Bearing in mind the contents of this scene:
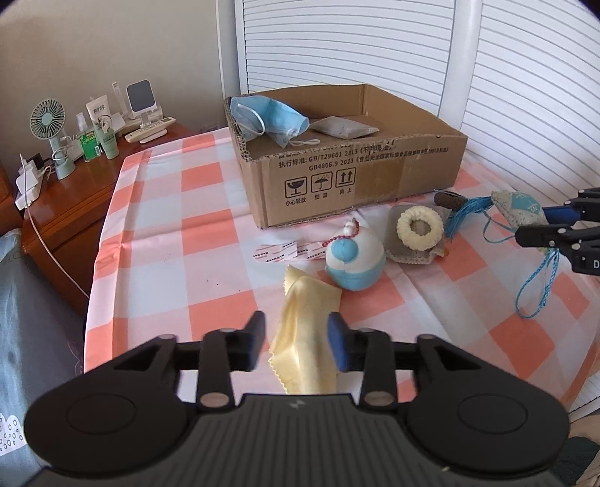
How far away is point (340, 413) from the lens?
5.4cm

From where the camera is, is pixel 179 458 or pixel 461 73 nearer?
pixel 179 458

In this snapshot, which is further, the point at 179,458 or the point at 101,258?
the point at 101,258

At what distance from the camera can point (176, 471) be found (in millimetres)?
36

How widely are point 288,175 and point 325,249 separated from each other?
75mm

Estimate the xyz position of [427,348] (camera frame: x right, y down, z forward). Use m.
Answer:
(0.045, 0.033, 0.084)

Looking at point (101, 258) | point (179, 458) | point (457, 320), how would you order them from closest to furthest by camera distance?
point (179, 458), point (457, 320), point (101, 258)

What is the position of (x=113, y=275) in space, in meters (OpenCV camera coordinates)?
(-0.178, 0.023, 0.230)

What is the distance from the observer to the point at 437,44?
0.39 meters

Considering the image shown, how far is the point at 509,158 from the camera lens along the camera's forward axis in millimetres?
386

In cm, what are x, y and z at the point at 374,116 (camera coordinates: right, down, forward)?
(14.0, -24.2, 44.6)

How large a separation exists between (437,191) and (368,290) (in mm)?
185

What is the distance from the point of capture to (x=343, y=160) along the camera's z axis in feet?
0.78

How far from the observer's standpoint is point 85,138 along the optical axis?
1.655 ft

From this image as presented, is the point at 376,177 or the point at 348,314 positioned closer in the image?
the point at 348,314

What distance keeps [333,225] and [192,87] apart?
0.89 m

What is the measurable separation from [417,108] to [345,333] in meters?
0.36

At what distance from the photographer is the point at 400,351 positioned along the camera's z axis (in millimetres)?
92

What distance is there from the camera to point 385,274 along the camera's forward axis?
9.17 inches

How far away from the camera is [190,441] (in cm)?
4.4

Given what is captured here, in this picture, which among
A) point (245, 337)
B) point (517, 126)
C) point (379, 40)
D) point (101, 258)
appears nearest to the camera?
point (245, 337)

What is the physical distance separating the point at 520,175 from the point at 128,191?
65.6 centimetres

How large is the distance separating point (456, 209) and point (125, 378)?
12.22 inches
